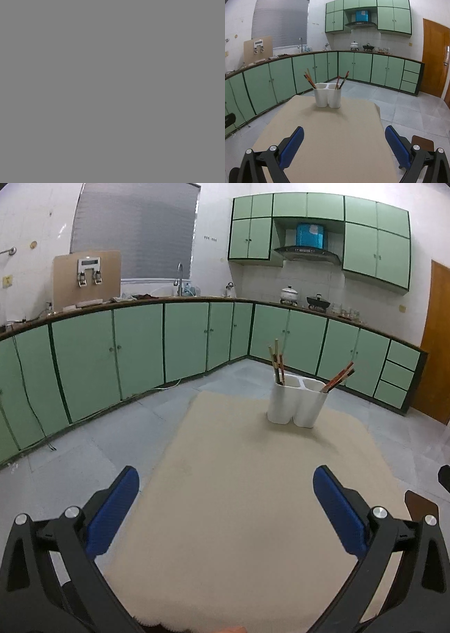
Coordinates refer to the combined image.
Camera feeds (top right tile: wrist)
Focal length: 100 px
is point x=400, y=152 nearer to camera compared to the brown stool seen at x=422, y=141 Yes
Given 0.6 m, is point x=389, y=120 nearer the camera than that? No
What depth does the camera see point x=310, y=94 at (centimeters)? The depth is 192.3 cm.
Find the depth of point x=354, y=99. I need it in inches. 26.1 in or so.
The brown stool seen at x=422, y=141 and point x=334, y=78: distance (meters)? Best guess: 2.426 m.
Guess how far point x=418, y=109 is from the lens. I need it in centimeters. Point x=418, y=109 sits about 132.3 cm away.
